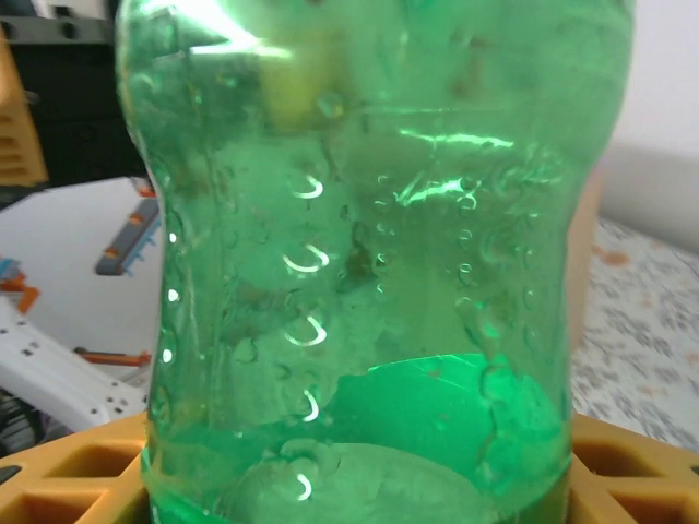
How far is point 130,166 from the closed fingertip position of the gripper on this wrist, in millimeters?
144

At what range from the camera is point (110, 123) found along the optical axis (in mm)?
171

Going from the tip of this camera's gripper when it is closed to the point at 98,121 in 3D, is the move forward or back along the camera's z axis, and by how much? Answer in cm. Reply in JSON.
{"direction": "forward", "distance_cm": 7.5}

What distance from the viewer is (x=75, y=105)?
0.536 feet

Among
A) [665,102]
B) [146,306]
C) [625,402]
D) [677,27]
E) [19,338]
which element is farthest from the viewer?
[146,306]

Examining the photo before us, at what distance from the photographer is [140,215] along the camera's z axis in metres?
0.689

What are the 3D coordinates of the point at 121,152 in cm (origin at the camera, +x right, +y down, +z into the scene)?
(-9.3, -4.4, 17.4)

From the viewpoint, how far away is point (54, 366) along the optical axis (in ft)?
1.394

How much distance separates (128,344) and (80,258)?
7.23 inches

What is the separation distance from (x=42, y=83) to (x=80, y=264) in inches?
24.60

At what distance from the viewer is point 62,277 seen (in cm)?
68.7

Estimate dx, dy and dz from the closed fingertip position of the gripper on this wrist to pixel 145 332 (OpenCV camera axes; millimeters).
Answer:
(-373, 96, 685)

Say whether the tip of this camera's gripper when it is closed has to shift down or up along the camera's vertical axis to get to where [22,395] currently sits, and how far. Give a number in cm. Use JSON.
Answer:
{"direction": "down", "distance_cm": 9.6}

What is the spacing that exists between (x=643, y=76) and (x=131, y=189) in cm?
80.0

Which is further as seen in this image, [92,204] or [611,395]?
[92,204]

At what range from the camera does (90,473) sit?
0.232ft

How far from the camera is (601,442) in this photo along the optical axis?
70 millimetres

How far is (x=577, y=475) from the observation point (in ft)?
0.198

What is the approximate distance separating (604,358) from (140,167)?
1.853 feet

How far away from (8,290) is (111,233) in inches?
7.03

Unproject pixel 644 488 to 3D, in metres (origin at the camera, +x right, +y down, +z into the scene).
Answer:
(0.040, 0.031, 0.058)

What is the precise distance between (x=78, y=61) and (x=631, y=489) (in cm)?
20.7

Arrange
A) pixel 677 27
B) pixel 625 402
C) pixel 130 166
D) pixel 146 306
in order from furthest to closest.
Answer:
1. pixel 146 306
2. pixel 677 27
3. pixel 625 402
4. pixel 130 166

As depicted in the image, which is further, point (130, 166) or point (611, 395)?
point (611, 395)

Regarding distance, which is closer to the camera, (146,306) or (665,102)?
(665,102)

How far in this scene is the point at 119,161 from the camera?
0.571ft

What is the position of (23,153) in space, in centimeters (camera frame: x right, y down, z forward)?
(-9.3, -3.1, 12.1)
